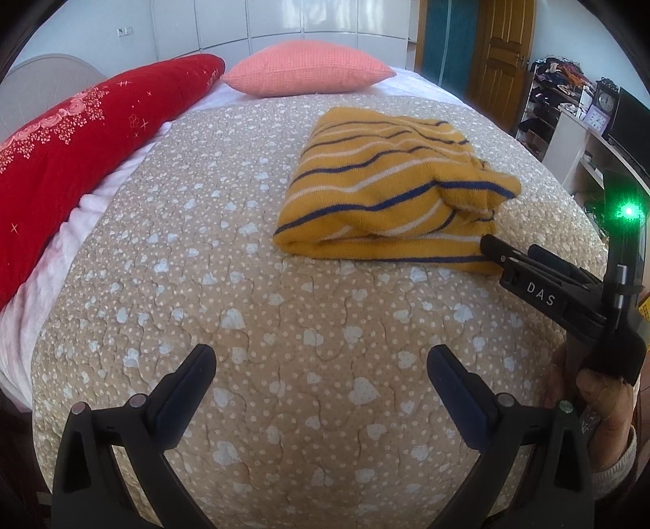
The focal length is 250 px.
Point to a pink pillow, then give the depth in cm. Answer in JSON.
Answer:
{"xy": [308, 69], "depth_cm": 45.1}

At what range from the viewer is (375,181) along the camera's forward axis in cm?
16.9

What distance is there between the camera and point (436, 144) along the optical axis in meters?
0.21

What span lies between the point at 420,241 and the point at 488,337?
0.10 meters

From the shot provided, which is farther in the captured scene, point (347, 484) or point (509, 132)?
point (509, 132)

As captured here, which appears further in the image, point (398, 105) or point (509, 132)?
point (509, 132)

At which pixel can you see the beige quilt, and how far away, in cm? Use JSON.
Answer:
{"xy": [252, 309], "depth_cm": 17.8}

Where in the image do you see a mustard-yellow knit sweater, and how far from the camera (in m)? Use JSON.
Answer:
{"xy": [390, 191], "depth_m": 0.163}

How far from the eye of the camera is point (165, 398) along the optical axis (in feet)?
0.21

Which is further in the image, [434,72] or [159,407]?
[434,72]

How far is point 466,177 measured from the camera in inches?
5.35

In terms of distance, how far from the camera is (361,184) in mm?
177

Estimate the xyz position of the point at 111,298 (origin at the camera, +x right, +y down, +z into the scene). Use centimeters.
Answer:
(-20.4, 2.5, 17.8)

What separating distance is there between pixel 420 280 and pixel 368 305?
0.169ft

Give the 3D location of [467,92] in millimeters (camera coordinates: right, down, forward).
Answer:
(1864, -2300, 2153)

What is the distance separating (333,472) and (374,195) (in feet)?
0.61

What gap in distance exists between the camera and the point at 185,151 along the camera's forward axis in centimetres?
36.0

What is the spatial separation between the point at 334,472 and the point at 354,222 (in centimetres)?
16.9

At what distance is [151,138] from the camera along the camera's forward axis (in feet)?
1.43

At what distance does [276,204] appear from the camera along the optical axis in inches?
10.02

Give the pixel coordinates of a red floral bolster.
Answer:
(81,134)
